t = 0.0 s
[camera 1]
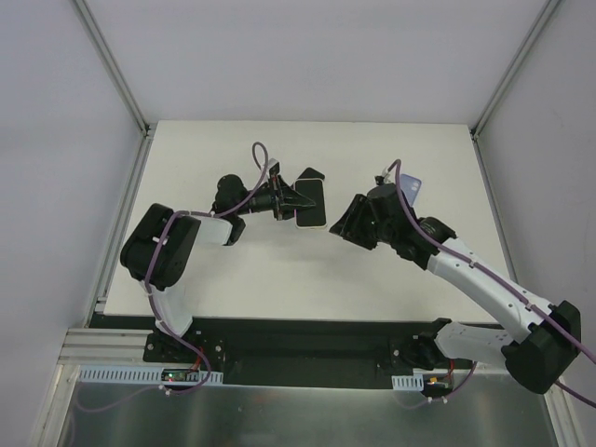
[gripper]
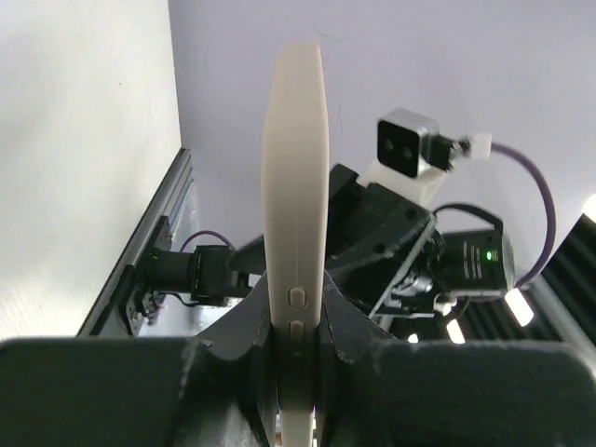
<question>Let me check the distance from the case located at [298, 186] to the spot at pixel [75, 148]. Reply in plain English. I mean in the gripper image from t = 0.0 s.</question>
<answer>About 33.7 centimeters.</answer>
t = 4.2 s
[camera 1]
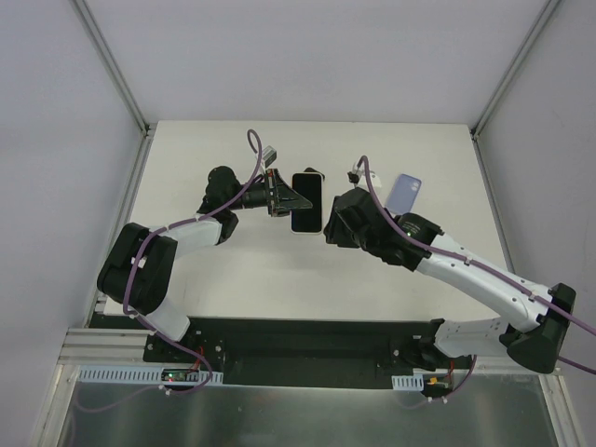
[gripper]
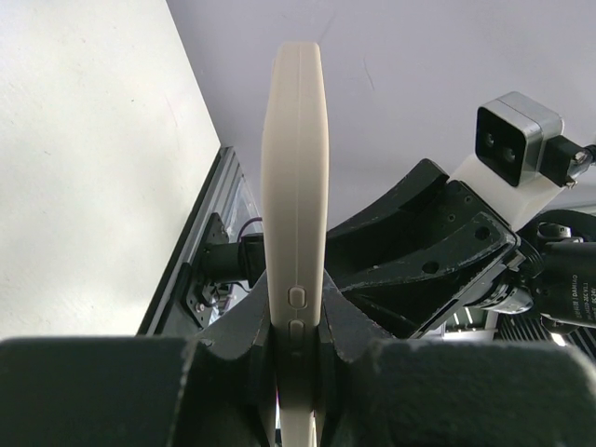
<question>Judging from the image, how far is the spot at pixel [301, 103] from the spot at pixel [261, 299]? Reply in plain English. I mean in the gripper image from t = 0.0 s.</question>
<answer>Around 5.6 centimeters.</answer>
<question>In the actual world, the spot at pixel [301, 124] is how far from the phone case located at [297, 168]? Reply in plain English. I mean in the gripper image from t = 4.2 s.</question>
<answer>Roughly 0.9 centimeters.</answer>
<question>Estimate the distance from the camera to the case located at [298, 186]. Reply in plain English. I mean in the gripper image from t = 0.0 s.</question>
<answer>Maybe 6.7 centimeters.</answer>
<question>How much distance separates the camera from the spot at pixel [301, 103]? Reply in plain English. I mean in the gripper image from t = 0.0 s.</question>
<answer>The camera is 7.1 centimeters from the spot at pixel [301, 103].</answer>
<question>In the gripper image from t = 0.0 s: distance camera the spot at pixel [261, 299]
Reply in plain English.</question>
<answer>I'd say 10.4 centimeters.</answer>
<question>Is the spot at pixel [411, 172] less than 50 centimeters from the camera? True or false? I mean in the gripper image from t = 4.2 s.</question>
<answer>True.</answer>
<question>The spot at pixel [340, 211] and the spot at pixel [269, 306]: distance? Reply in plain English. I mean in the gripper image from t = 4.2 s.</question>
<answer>Estimated: 80.5 centimeters.</answer>
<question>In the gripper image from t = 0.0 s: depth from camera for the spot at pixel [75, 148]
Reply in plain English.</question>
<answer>Estimated at 32.8 centimeters.</answer>
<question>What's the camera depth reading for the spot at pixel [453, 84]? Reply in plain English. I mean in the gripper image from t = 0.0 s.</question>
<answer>It's 67.3 centimeters away.</answer>
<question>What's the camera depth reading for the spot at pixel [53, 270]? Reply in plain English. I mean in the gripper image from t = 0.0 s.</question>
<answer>Roughly 30.9 centimeters from the viewpoint.</answer>
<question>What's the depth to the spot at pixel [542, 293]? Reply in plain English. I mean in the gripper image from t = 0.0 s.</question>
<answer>The camera is 95.2 centimeters from the spot at pixel [542, 293].</answer>
